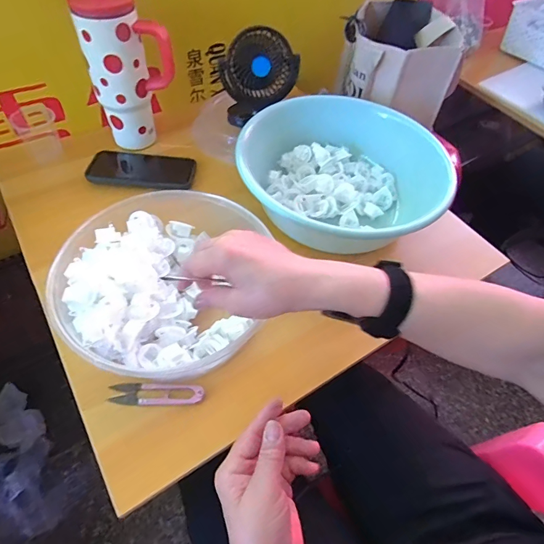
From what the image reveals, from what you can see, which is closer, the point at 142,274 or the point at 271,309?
the point at 271,309

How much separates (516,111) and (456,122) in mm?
513

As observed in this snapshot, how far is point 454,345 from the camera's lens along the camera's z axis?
33.1 centimetres

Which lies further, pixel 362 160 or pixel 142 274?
pixel 362 160

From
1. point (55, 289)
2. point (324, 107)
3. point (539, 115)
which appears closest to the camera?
point (55, 289)

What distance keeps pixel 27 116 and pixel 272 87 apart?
0.40 meters

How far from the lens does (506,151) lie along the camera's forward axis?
1.11 meters

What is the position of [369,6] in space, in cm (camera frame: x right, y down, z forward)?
(18.2, -49.3, 70.5)

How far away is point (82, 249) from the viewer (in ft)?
1.39

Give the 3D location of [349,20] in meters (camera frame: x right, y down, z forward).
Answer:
(0.134, -0.434, 0.656)

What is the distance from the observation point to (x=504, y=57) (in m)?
1.06

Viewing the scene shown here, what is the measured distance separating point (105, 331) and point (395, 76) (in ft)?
2.00

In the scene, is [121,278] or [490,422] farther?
[490,422]

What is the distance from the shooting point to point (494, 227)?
1382mm

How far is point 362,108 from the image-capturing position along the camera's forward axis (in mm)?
596

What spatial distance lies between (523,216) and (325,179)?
0.96 metres

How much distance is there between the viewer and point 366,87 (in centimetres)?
69.0

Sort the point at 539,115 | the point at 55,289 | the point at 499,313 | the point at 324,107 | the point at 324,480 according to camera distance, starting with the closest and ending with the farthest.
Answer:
the point at 499,313
the point at 55,289
the point at 324,480
the point at 324,107
the point at 539,115

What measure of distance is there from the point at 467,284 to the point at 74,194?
22.07 inches

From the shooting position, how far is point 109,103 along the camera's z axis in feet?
1.91

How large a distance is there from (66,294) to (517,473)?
22.63 inches

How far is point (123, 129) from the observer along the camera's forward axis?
0.62 m

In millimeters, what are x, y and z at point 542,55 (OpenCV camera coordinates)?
(682, -547, 958)
